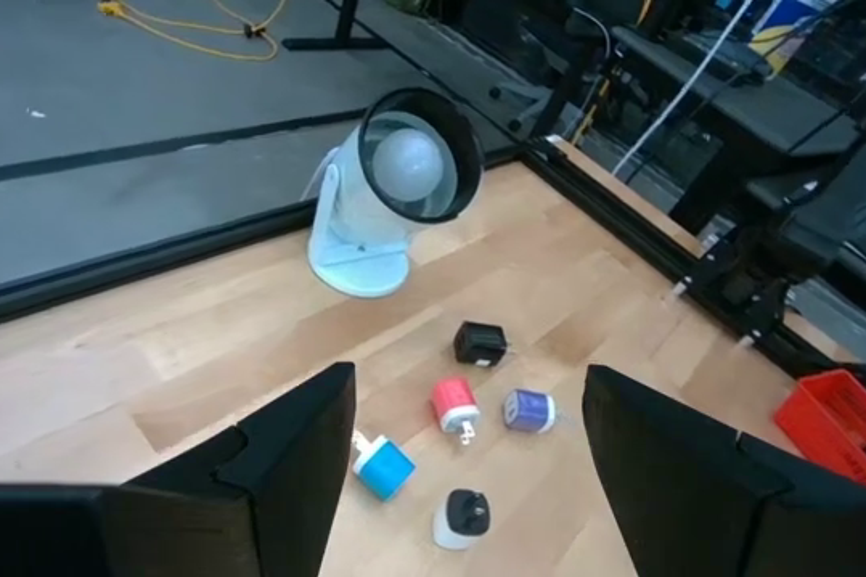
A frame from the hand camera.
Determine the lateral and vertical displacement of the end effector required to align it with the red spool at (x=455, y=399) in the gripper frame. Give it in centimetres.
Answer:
1.8 to the right; 17.1 down
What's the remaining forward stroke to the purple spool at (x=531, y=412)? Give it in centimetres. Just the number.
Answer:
29.1
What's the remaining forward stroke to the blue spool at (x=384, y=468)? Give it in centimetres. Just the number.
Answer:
20.2
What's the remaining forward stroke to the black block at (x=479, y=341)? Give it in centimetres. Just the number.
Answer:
34.1
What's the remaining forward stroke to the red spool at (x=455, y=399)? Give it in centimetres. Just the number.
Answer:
27.5
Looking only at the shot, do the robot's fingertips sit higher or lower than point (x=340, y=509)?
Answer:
higher
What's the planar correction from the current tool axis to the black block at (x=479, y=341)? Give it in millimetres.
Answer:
44 to the right; 150 down
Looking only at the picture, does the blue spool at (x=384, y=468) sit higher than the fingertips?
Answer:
no
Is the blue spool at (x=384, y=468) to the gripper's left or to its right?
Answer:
left
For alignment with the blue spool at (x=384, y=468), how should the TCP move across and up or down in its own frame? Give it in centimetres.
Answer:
3.5 to the left; 18.2 down
